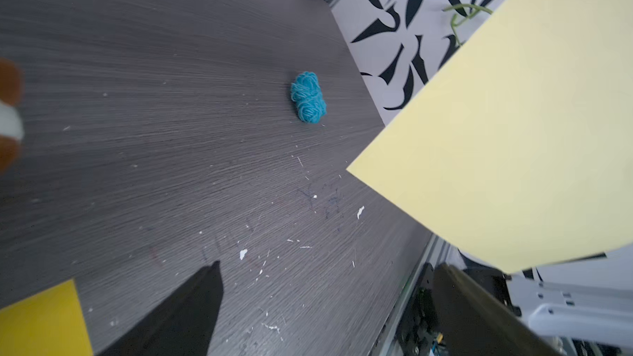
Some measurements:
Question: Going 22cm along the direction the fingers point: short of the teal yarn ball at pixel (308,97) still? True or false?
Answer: true

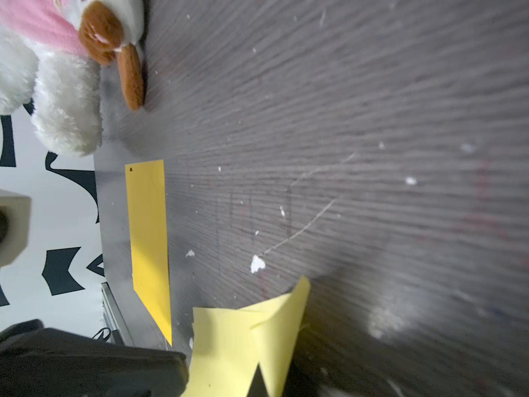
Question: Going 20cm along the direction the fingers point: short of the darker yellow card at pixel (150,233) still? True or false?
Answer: false

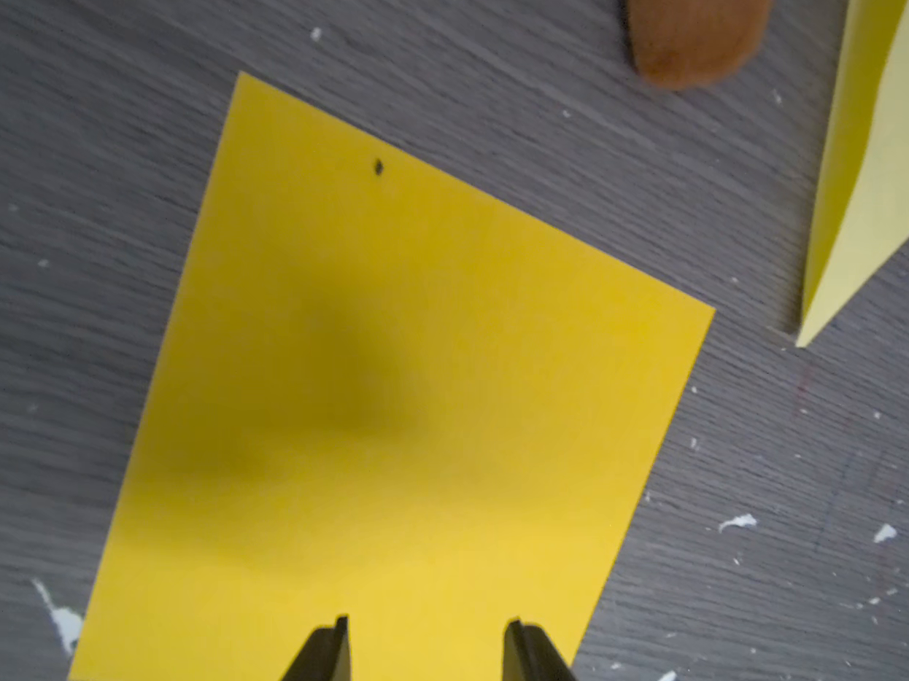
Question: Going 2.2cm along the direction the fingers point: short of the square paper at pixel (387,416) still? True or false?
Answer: true

